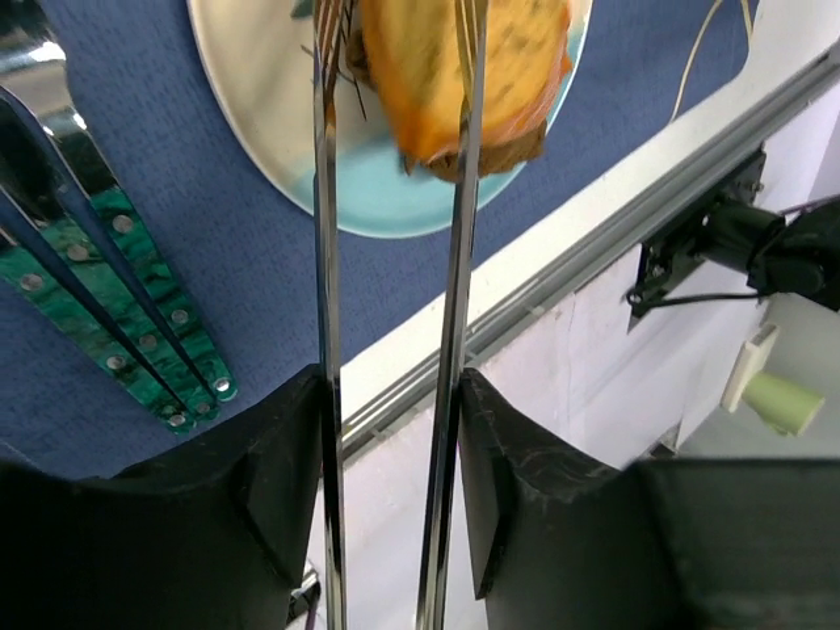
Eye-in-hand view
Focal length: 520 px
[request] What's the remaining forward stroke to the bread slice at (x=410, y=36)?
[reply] 0.091 m
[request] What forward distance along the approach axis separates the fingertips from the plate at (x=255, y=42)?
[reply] 0.112 m
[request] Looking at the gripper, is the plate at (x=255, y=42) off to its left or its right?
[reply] Left
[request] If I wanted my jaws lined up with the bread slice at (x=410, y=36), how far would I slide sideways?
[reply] 0.005 m to the right
